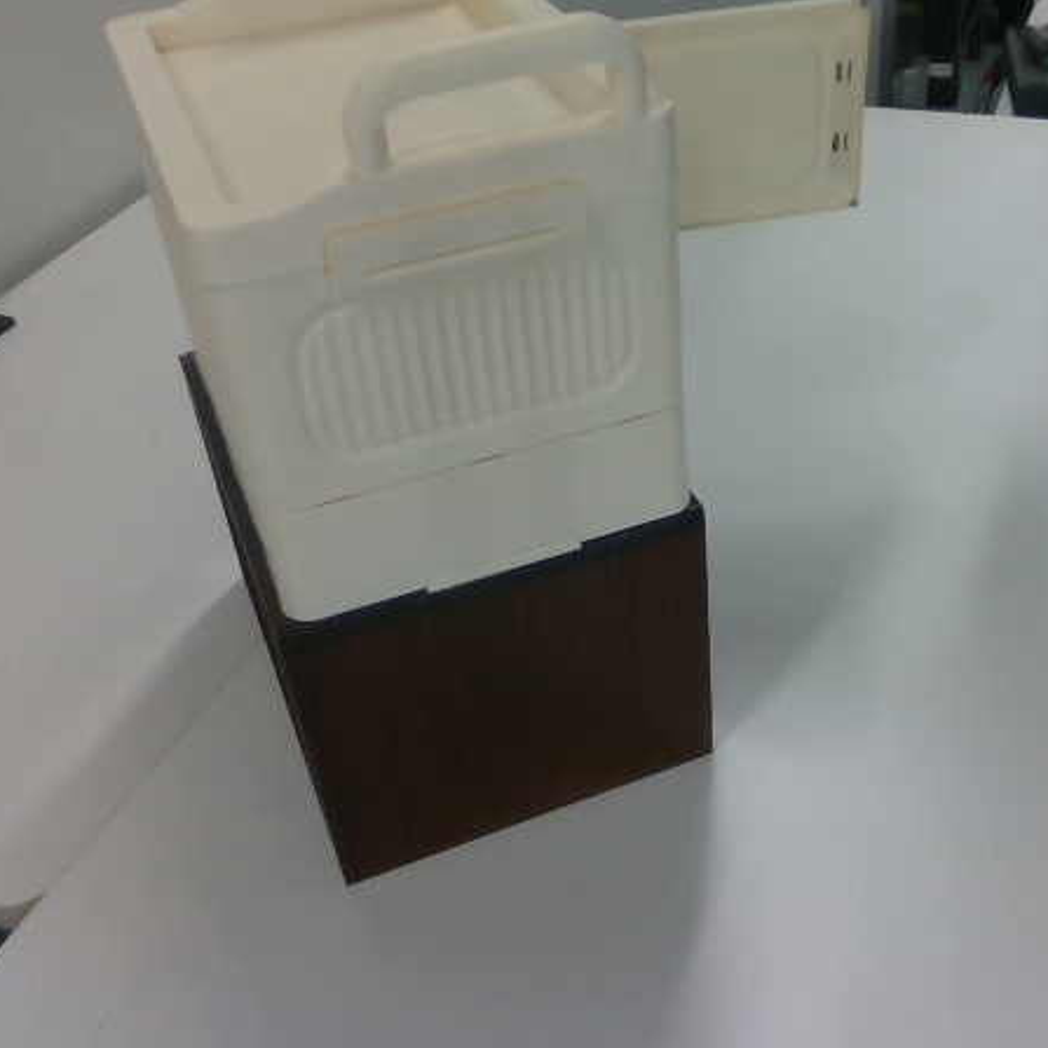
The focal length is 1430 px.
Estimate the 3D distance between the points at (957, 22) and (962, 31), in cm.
2.8
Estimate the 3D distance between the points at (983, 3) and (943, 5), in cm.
11.6
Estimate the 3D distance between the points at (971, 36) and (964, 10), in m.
0.096
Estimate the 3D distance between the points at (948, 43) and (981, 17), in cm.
11.4
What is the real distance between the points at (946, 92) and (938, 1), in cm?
7.1
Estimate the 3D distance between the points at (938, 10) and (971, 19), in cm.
3.7
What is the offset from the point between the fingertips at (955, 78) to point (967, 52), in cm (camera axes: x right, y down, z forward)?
1.6, -2.8, 2.9
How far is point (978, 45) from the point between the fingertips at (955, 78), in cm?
4.5
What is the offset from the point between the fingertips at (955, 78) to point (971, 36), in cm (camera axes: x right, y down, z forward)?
1.7, -3.8, 2.0
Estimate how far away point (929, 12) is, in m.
0.978
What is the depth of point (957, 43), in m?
0.986
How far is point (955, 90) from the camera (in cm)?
102.6
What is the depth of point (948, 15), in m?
0.974
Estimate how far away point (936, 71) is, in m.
1.016
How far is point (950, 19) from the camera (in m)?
0.975
